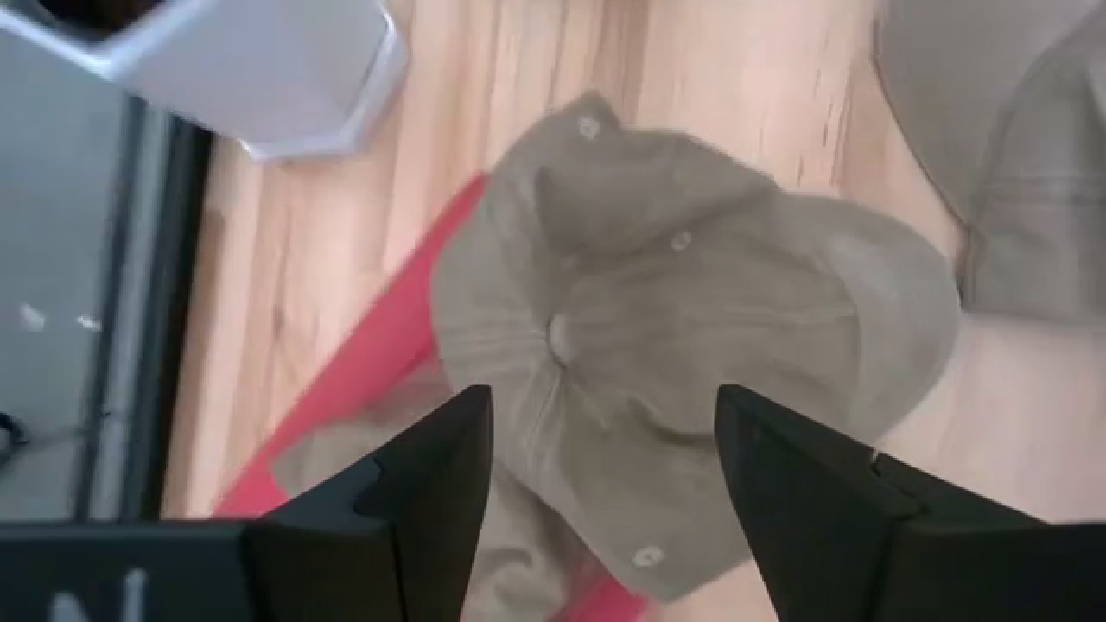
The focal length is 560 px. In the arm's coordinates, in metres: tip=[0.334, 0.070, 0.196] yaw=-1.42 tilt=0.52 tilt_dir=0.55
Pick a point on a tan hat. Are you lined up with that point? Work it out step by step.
Tan hat: at (992, 63)
Where the gripper would land: (659, 395)
Error right in the picture ≈ 0.178 m
Error up in the picture ≈ 0.171 m
Picture right, in the arm's axes = (cos(yaw), sin(yaw)) = (cos(-1.42), sin(-1.42)) = (0.150, -0.989)
Picture up, in the arm's axes = (-sin(yaw), cos(yaw)) = (0.989, 0.150)
Move = error right * picture right + error up * picture up = 0.178 * (0.150, -0.989) + 0.171 * (0.989, 0.150) = (0.196, -0.150) m
Target = tip + move = (0.334, 0.070) + (0.196, -0.150) = (0.530, -0.080) m
Distance to move = sqrt(0.196^2 + (-0.150)^2) = 0.247 m
Lined up (within 0.02 m)? 0.247 >= 0.02, so no
